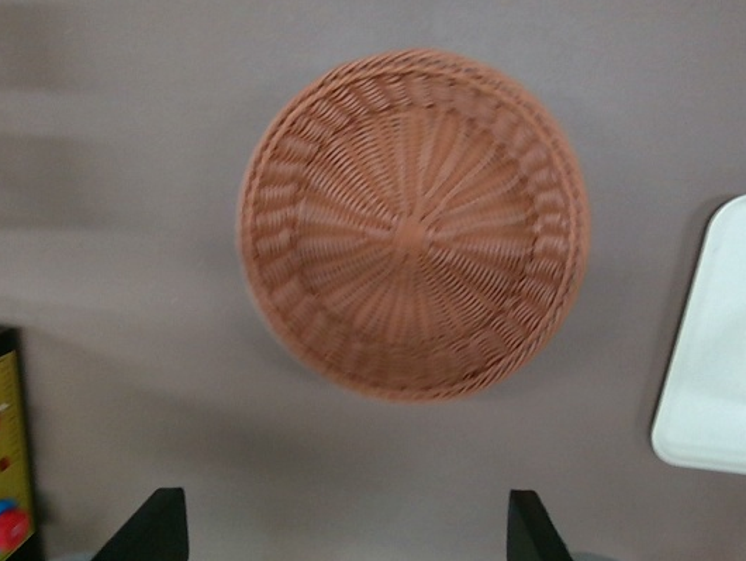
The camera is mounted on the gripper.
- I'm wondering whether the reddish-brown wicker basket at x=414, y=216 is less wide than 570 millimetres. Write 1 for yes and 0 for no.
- 1
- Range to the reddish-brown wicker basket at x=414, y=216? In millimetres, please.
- About 492 millimetres.
